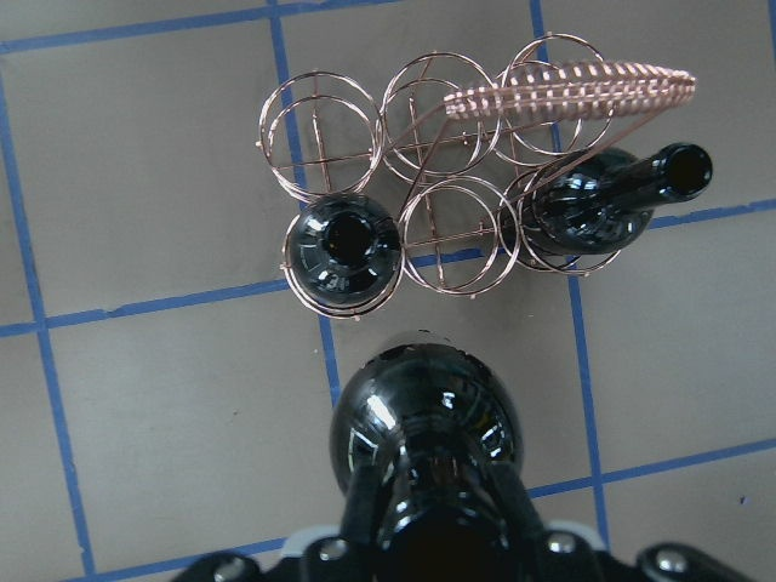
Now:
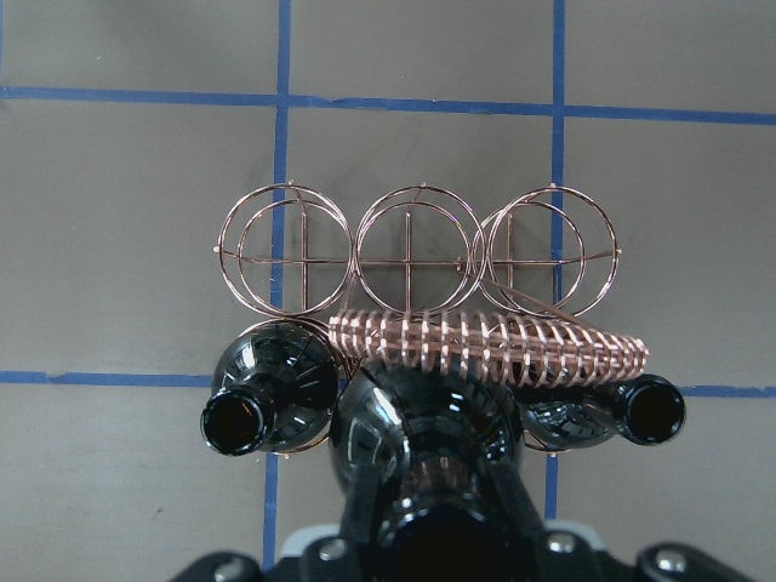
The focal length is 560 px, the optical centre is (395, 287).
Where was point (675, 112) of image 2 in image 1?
out of view
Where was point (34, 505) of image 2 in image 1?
[119, 431]
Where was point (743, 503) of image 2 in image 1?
[746, 309]
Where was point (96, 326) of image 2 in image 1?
[141, 257]
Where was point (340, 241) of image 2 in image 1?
[353, 136]
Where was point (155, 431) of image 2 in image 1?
[217, 342]
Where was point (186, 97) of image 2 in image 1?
[180, 23]
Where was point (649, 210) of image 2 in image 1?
[627, 60]
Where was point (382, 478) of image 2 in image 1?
on the gripper
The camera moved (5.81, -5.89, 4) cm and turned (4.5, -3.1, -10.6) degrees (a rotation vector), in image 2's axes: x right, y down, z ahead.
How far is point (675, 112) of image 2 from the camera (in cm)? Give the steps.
Same point in image 1: out of view, so can't triangulate
Depth: about 48.4 cm
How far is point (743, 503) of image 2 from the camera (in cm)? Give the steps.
Same point in image 1: (746, 309)
Lens distortion: small
With the camera's turn undone = (746, 309) rotated by (-4.5, 3.1, 10.6) degrees = (779, 425)
Parallax in y = 425 - 503 = -78 px
Pixels from centre = 425 - 287 = 138 px
Depth = (focal length * move down - pixels from centre * move ahead) / parallax = (560 * (-5.89) - 138 * 4) / (-78) = (-3298.4 - 552) / (-78) = -3850.4 / (-78) = 49.4 cm
